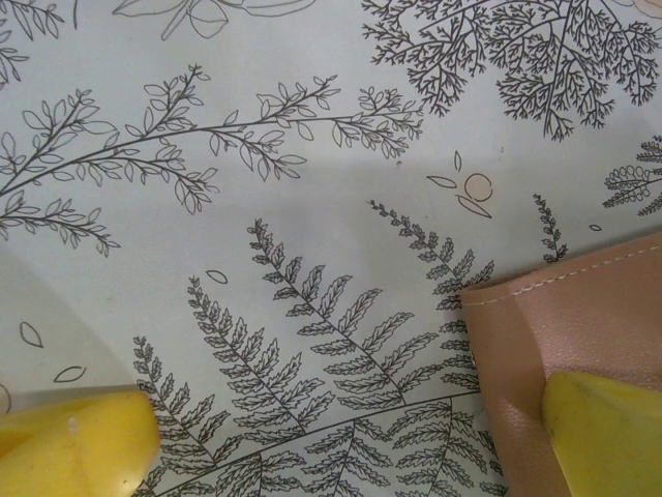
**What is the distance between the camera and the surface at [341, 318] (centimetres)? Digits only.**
9.7

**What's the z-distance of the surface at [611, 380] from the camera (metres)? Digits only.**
0.085

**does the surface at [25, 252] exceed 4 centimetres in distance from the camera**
Yes.

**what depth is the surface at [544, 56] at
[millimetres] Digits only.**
106

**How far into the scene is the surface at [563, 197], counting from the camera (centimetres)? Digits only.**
10.5

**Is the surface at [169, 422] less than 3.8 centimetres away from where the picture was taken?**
No.

